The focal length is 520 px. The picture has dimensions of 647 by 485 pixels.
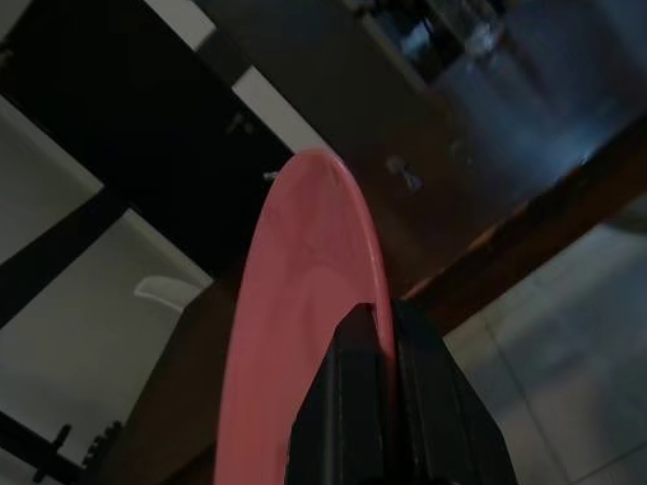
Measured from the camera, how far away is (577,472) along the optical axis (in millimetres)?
933

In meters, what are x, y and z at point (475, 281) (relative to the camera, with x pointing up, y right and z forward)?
(-0.035, 0.136, 0.460)

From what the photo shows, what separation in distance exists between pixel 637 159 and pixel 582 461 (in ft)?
2.39

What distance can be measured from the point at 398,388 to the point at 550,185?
40.0 centimetres

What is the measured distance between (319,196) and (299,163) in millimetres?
13

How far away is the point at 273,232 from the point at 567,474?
3.216 ft

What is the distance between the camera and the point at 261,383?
20.9 centimetres

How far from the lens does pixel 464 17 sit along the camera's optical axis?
2.883 feet

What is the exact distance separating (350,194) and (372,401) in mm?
57

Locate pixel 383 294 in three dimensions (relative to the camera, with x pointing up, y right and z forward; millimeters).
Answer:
(-10, 11, 95)

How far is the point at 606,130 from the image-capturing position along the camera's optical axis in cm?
43.0

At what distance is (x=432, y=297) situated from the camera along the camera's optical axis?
1.524ft

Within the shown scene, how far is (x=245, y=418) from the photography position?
21.2 centimetres

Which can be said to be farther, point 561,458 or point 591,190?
point 561,458

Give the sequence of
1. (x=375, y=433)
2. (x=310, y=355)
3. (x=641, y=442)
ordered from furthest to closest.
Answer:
(x=641, y=442) > (x=310, y=355) > (x=375, y=433)

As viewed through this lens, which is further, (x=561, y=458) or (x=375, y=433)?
(x=561, y=458)

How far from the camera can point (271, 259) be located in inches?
8.25

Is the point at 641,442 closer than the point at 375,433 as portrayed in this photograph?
No

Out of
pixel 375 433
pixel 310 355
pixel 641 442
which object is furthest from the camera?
pixel 641 442

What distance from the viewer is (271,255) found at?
8.24 inches

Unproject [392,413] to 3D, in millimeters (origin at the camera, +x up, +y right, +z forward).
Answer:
(-25, 10, 76)

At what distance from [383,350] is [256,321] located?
139 millimetres

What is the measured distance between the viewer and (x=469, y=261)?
0.45 m
